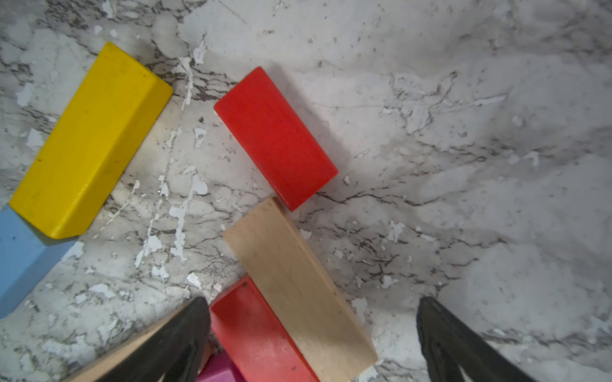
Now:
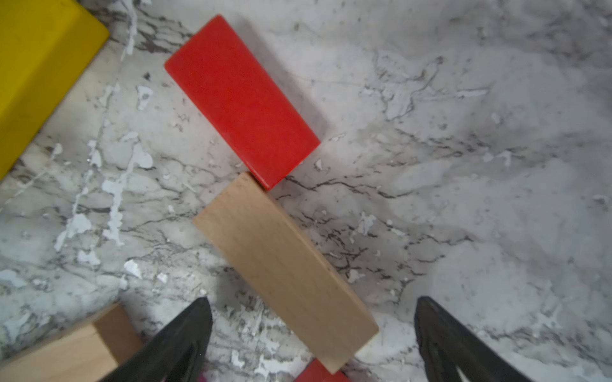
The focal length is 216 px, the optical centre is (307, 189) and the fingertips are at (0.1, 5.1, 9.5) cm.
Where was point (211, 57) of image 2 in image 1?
[253, 100]
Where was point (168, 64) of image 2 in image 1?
[217, 109]
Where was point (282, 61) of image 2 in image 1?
[309, 94]
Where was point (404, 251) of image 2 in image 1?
[435, 256]
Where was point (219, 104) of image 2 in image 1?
[256, 140]
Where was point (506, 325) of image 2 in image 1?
[555, 330]
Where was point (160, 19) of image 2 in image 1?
[210, 74]
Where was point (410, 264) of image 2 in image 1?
[443, 268]
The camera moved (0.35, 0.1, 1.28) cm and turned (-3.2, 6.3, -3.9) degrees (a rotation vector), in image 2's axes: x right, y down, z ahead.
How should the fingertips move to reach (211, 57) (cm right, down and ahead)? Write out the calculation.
In image 1: (253, 100)
Lens distortion: small
With the camera's turn undone = (253, 100) rotated by (3.2, -6.3, 3.9) degrees = (232, 78)
Disparity in x = 232 - 211 = 21 px
Pixels from centre = 232 - 307 = -75 px
Depth = (focal length * move right - pixels from centre * move ahead) / disparity = (216 * 0.35 - (-75) * 1.28) / 21 = (75.6 - (-96)) / 21 = 171.6 / 21 = 8.2 cm
Right of the camera ~ -3.7 cm
Down from the camera ~ -4.7 cm
Offset = (right, down, depth) - fingertips = (-3.7, -4.7, 8.2) - (0.1, 5.1, 9.5) = (-3.8, -9.8, -1.3) cm
Is that point where the fingertips would close? no
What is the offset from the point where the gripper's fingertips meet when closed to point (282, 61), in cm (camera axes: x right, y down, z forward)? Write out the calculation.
In image 1: (309, 94)
Lens distortion: small
With the camera's turn undone = (309, 94) rotated by (3.2, -6.3, 3.9) degrees = (292, 78)
Disparity in y = 78 - 61 = 17 px
Pixels from centre = 78 - 189 = -111 px
Depth = (focal length * move down - pixels from centre * move ahead) / disparity = (216 * 0.1 - (-111) * 1.28) / 17 = (21.6 - (-142.08)) / 17 = 163.68 / 17 = 9.6 cm
Right of the camera ~ -1.1 cm
Down from the camera ~ -5.3 cm
Offset = (right, down, depth) - fingertips = (-1.1, -5.3, 9.6) - (0.1, 5.1, 9.5) = (-1.2, -10.4, 0.1) cm
Is that point where the fingertips would close? no
